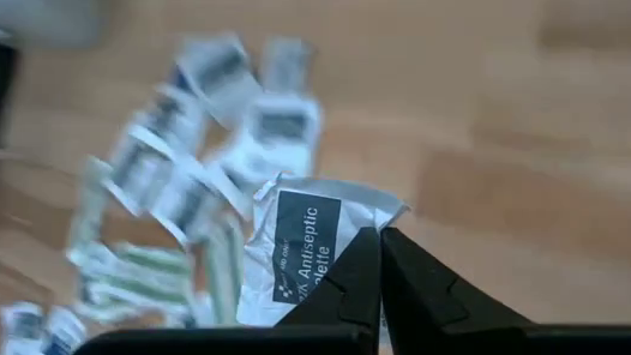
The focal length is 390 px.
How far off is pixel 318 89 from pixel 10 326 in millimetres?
356

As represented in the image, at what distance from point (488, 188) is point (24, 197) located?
42.1cm

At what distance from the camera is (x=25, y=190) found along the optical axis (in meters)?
0.396

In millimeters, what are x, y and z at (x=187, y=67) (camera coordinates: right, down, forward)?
(-94, -81, 295)

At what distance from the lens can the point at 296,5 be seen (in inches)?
10.27

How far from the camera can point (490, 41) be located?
0.629ft

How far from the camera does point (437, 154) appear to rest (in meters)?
0.197

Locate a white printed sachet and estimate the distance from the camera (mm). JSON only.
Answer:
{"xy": [305, 251], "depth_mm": 111}

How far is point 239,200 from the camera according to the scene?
9.99 inches

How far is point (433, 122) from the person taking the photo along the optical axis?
0.201 meters

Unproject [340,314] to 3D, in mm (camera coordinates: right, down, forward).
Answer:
(4, 21, 60)

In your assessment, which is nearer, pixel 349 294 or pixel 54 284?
pixel 349 294

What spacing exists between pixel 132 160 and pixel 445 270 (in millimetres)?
297

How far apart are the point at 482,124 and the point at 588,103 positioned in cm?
4.6

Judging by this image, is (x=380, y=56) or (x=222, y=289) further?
(x=222, y=289)

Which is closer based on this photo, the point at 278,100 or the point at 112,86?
the point at 278,100

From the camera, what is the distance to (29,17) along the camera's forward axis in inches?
13.22

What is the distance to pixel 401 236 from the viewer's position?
96 millimetres
